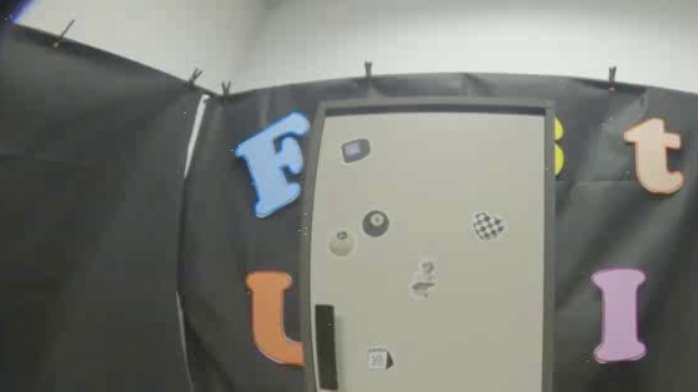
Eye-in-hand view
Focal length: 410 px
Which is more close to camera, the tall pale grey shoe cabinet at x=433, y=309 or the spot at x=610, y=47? tall pale grey shoe cabinet at x=433, y=309
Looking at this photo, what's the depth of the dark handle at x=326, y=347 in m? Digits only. 0.67
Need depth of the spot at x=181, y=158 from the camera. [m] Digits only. 1.58
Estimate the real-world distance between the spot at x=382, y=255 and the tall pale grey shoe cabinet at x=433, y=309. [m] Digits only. 0.13
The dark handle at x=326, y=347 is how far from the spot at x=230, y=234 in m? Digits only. 0.92
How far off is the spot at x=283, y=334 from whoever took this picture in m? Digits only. 1.31
